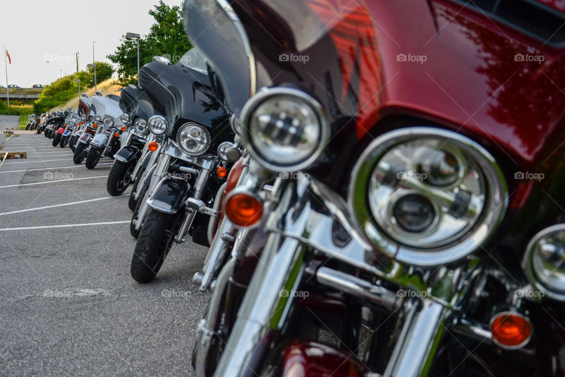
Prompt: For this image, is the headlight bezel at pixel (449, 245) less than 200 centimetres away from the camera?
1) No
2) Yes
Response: 2) Yes

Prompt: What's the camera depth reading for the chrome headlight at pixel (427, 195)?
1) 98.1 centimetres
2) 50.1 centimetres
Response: 1) 98.1 centimetres

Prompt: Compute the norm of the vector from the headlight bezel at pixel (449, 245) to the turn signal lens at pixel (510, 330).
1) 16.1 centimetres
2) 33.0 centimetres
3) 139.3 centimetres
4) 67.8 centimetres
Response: 1) 16.1 centimetres

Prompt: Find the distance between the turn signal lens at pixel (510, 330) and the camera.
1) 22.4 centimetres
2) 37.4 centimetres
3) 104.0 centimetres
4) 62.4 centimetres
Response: 3) 104.0 centimetres

